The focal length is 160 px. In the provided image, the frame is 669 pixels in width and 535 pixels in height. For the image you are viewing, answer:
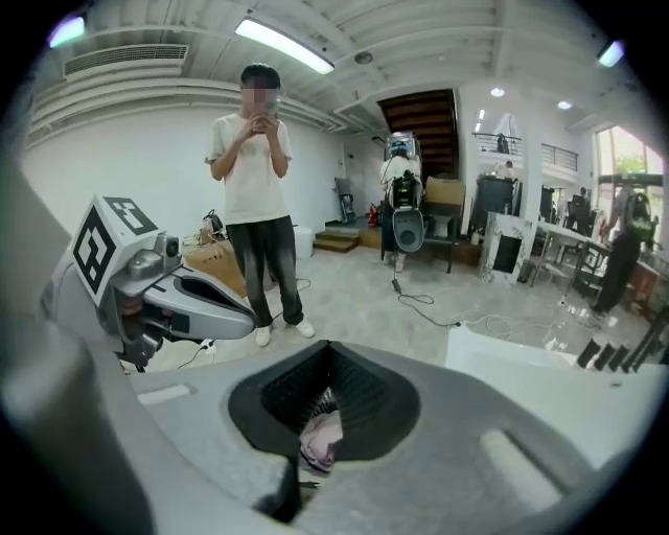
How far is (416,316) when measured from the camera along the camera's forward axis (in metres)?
1.173

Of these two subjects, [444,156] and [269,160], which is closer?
[269,160]

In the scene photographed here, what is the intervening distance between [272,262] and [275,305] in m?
0.726

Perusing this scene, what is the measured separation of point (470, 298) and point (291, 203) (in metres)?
2.980

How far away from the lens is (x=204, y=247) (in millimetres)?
1270

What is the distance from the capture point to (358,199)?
4383mm

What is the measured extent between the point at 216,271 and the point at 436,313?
201.0 cm

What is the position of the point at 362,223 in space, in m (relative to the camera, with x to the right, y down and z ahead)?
(0.735, -0.954, 3.571)

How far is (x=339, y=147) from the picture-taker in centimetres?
339.1

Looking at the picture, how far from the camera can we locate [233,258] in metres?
1.423

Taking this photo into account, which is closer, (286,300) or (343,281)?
(286,300)

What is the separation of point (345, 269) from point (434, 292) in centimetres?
111.3

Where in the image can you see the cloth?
[322,440]

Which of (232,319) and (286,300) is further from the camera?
(286,300)

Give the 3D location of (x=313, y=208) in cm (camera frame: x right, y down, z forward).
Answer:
(-36.8, -117.0, 320.9)

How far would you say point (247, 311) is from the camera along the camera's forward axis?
148 mm

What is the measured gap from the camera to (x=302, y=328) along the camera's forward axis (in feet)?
3.621

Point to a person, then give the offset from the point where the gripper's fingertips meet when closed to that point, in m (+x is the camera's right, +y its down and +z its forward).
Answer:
(257, 177), offset (-0.362, -0.495, 0.596)

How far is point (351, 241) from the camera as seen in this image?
2867 mm
